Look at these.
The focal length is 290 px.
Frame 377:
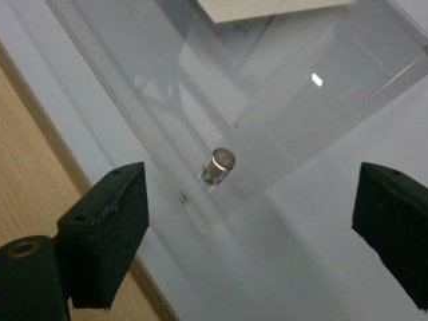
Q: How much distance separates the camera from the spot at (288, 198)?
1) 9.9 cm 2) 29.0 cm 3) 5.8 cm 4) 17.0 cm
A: 4)
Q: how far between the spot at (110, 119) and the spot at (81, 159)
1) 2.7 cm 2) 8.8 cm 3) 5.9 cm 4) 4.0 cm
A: 1)
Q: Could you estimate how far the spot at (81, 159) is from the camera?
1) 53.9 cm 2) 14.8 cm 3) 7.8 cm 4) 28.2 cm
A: 2)
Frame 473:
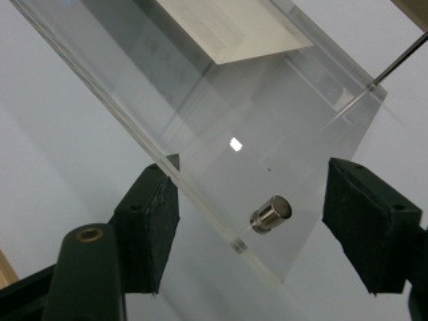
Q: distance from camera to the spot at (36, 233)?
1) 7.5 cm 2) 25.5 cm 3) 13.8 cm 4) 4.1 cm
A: 3)
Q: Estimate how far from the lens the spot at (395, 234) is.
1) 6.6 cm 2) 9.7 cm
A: 1)
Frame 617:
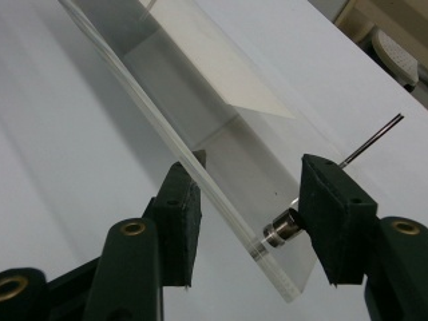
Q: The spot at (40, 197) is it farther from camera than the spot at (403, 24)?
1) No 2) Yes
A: 1)
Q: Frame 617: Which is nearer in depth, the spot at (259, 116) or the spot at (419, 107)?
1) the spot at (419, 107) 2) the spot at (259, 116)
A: 2)
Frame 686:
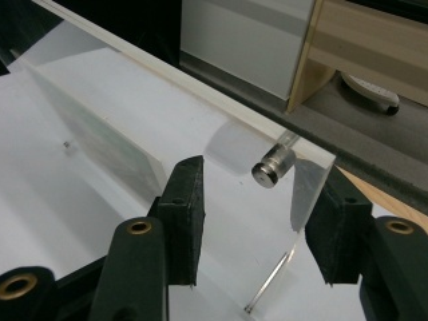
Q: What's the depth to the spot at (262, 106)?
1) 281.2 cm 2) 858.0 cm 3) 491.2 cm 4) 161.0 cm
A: 4)
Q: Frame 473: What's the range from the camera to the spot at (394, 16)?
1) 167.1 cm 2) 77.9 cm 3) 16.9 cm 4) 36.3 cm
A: 4)
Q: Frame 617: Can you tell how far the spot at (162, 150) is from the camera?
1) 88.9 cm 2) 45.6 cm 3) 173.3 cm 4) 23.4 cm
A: 4)
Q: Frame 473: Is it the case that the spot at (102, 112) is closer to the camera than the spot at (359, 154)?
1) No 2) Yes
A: 2)
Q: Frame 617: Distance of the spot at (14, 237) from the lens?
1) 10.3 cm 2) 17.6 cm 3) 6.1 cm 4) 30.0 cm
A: 2)
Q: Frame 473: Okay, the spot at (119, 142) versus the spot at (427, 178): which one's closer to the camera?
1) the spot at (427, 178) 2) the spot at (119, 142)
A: 2)
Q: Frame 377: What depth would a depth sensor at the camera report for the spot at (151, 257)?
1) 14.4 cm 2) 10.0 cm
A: 1)
